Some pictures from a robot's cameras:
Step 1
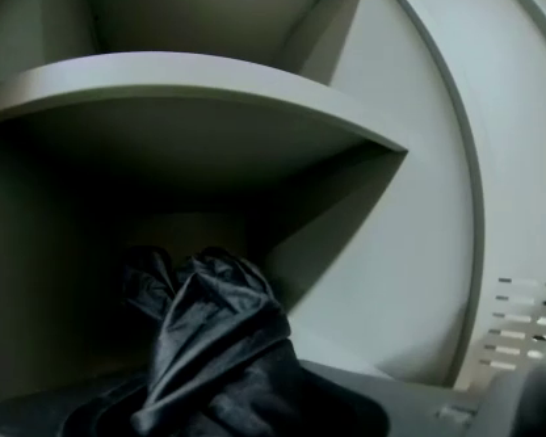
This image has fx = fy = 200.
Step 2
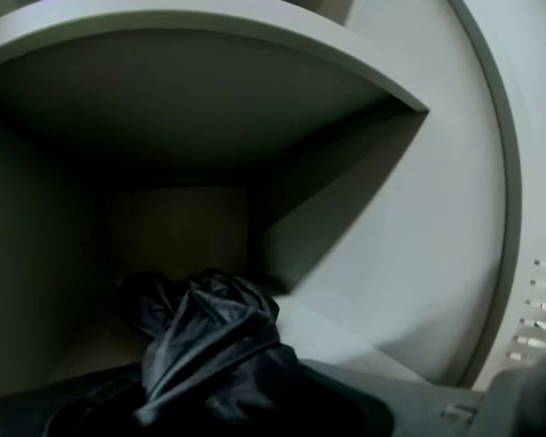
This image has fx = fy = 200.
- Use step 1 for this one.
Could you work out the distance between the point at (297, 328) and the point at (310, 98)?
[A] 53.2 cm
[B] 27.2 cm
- [B]
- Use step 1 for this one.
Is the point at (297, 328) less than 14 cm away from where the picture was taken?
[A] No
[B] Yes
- [A]
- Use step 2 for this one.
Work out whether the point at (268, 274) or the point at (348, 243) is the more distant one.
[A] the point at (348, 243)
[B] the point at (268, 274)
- [B]
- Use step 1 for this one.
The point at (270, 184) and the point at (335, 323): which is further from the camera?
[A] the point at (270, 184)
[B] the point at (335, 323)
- [A]
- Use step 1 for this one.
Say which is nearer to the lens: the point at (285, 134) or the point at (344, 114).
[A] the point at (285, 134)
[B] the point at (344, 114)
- [B]
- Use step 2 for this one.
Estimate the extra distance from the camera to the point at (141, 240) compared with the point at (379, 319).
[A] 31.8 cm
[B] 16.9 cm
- [B]
